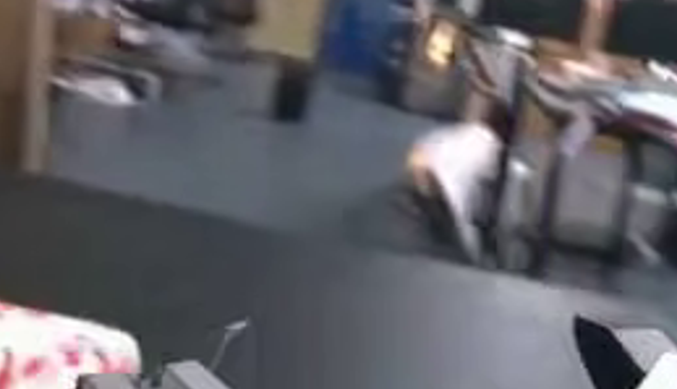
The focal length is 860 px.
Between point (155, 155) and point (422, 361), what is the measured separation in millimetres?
3778

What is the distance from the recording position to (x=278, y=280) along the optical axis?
24.47 inches

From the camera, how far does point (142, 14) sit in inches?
256.51

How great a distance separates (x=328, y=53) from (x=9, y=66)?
658.2 centimetres

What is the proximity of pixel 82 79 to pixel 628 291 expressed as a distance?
3579 millimetres

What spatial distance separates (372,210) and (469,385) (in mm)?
3409

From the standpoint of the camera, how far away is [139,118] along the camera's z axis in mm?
4860

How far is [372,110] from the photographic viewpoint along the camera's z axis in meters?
6.43

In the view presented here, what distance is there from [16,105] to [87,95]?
157.56 inches

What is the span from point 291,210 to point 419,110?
10.903 feet

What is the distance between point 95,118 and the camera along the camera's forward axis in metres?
4.65

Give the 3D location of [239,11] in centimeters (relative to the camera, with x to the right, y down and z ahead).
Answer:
(-88.8, -165.6, 774.3)

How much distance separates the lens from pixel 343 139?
5.32 metres

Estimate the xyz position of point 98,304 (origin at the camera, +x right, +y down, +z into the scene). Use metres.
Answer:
(-0.146, 0.066, 0.539)

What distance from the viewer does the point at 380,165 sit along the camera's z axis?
4.78 m

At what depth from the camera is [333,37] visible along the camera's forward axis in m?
7.76

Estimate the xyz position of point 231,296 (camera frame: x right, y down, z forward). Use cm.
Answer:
(-7.0, 6.6, 57.9)

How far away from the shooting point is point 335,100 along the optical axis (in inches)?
262.68

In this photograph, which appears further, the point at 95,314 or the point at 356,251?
the point at 356,251
